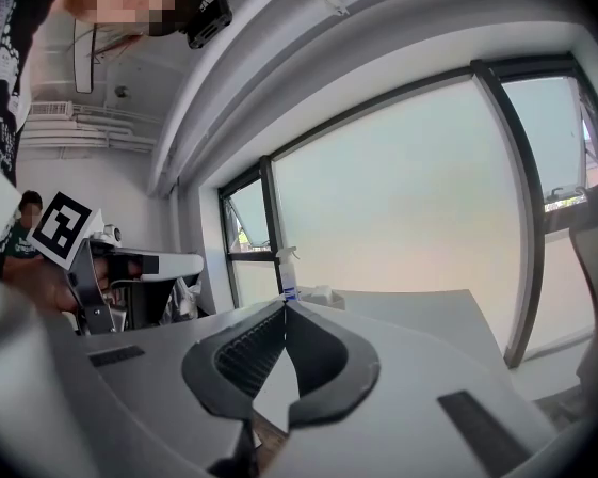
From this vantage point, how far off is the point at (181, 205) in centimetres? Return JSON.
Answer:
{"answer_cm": 206.5}
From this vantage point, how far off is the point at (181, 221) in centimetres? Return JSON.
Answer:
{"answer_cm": 205.8}
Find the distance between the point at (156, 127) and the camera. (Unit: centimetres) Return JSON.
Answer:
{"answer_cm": 171.0}
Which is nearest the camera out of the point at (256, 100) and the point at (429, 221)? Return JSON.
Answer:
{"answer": "point at (429, 221)"}
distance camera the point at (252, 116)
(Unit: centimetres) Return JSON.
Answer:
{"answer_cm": 95.2}
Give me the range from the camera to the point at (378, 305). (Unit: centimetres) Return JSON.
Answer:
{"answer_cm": 53.9}
